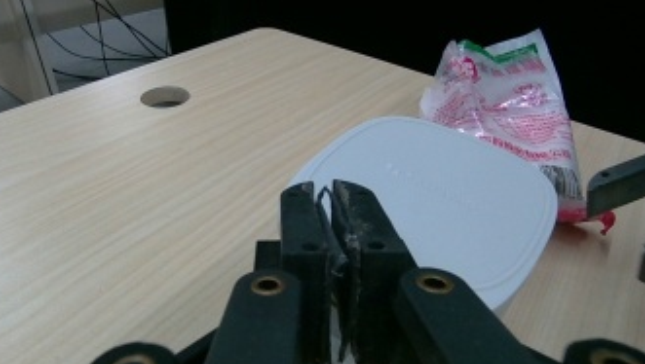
Range to the white lid at 443,207? Use centimetres. -> about 14.3 centimeters
Please estimate how far the spot at 100,61 lies from the white lid at 443,207. Use centimetres. -> about 185.4 centimeters
What is the true 3D distance from the spot at 412,220 to the spot at 102,164? Use centimetres. -> about 27.9 centimeters
